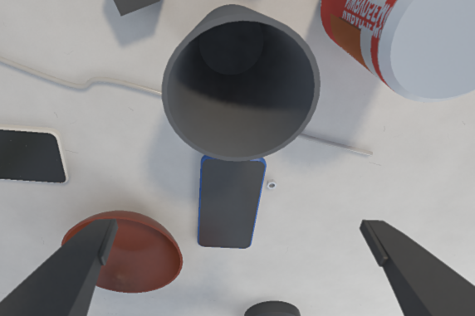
Please report the distance between the lens and the bowl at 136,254. Answer: Approximately 40.6 cm.
Figure out whether the nut lies left or right of the hand. Answer: Pretty sure it's right.
How far apart are the jaw tips and the cup? Answer: About 15.6 cm.
How far must I translate sideways so my jaws align with the spot at 194,162? Answer: Probably 2.8 cm to the left.
